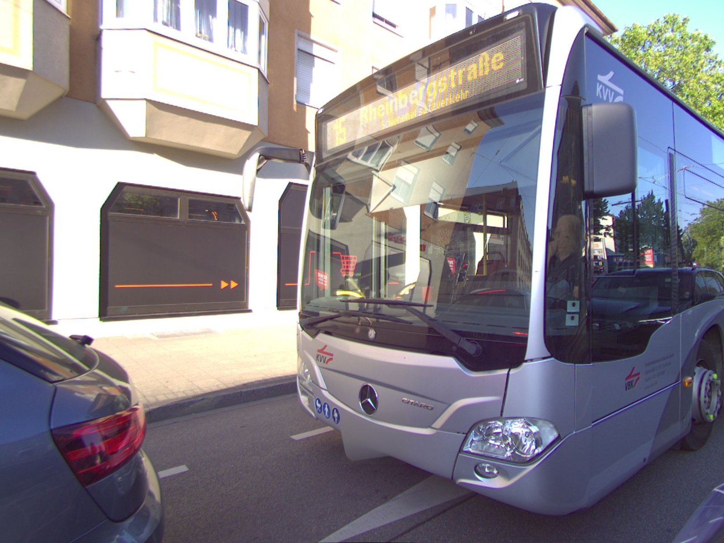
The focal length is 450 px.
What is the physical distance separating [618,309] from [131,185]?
27.3ft

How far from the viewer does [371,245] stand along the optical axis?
4.72 m

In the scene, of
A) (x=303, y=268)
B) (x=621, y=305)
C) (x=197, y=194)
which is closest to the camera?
(x=621, y=305)

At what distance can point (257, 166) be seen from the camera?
387cm

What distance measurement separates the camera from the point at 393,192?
3360 mm

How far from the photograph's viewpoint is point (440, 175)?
3.00 m

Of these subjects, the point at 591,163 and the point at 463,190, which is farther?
the point at 463,190

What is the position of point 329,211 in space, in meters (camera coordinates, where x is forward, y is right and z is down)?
(4.17, -0.30, -0.54)

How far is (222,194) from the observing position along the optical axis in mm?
9666

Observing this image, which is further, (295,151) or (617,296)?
(295,151)

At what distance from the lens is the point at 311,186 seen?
13.2ft

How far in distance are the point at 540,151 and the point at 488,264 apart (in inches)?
132

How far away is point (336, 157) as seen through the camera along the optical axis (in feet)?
12.5

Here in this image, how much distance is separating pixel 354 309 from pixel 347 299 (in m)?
0.37

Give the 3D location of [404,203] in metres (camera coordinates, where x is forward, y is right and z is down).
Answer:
(3.27, 0.31, -0.48)

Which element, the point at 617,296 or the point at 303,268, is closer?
the point at 617,296

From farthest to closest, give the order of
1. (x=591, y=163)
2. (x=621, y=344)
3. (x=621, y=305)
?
(x=621, y=344) > (x=621, y=305) > (x=591, y=163)

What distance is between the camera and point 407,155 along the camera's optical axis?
3172 mm

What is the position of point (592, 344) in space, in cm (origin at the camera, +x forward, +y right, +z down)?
(676, 348, 106)

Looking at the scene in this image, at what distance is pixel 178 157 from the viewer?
897 centimetres

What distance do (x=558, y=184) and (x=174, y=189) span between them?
834cm

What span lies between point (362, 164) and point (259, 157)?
35.9 inches

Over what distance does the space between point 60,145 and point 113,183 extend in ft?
3.15
